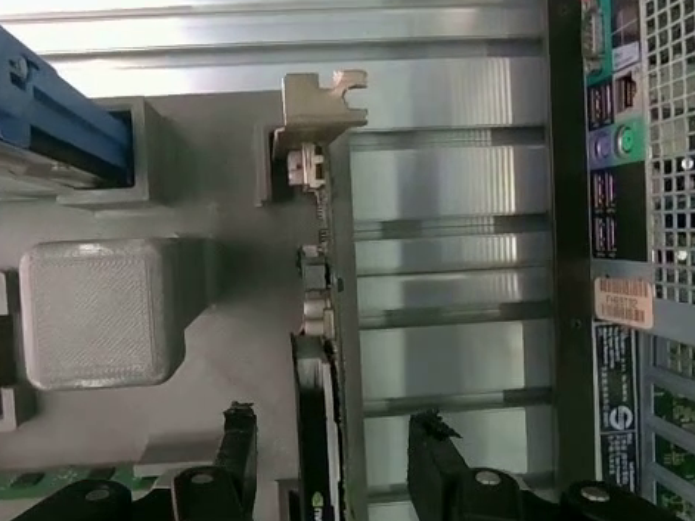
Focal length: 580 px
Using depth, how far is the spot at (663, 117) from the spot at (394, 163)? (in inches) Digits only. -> 4.1
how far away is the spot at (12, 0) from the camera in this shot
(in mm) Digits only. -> 240
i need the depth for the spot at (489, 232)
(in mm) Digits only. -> 266
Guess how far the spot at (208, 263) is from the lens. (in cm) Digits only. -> 24.5
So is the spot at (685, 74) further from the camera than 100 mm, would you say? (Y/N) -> Y
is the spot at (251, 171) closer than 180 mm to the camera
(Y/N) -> N
